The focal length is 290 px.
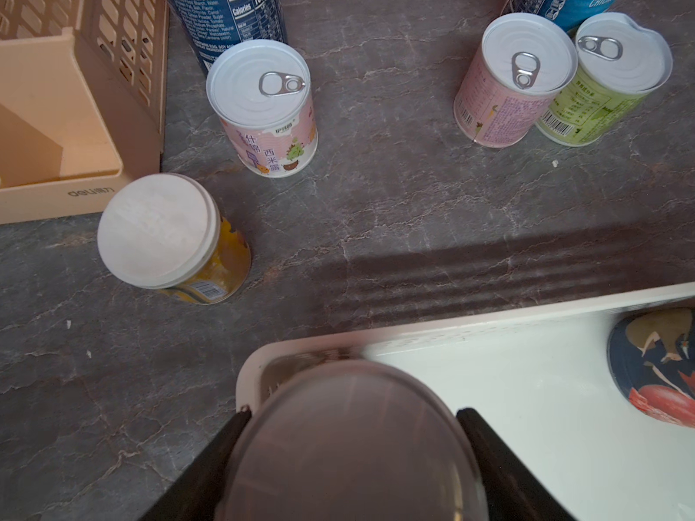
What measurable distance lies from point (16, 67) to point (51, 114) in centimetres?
4.1

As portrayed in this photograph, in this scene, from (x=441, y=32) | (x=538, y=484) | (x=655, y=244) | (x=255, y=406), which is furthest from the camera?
(x=441, y=32)

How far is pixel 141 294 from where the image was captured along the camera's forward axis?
0.769ft

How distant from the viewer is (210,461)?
7.3 cm

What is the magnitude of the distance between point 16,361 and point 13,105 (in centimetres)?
17.5

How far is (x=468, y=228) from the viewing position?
0.250 metres

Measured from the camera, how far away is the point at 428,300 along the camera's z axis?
234mm

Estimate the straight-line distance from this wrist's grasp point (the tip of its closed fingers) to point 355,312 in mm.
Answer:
136

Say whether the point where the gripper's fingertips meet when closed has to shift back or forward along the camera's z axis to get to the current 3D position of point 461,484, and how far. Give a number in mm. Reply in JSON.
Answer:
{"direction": "back", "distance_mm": 20}

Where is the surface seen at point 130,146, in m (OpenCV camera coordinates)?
(-0.162, -0.080, 0.221)

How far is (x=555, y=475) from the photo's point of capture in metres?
0.200

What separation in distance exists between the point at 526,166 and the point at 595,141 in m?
0.076

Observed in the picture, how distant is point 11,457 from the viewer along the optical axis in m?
0.205

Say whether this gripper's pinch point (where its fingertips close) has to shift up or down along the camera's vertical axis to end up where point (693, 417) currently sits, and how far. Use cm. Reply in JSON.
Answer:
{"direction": "down", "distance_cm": 3.8}

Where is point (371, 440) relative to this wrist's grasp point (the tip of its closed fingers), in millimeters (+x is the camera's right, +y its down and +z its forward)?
(4, -4, -15)

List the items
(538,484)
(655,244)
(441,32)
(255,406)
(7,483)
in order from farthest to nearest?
(441,32), (655,244), (7,483), (255,406), (538,484)

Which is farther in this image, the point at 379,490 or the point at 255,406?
the point at 255,406

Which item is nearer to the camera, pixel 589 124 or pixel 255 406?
pixel 255 406

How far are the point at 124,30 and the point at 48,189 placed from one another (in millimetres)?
132

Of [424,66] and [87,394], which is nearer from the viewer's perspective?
[87,394]

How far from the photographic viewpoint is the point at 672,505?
195 mm

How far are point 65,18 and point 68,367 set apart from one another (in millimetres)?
301

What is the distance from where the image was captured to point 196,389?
21.6cm

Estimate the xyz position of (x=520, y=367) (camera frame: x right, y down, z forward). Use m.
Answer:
(0.130, 0.075, 0.217)

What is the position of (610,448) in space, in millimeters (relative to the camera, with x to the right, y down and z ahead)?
(187, 125, 203)

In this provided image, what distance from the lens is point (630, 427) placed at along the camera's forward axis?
207 millimetres

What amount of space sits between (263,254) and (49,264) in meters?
0.172
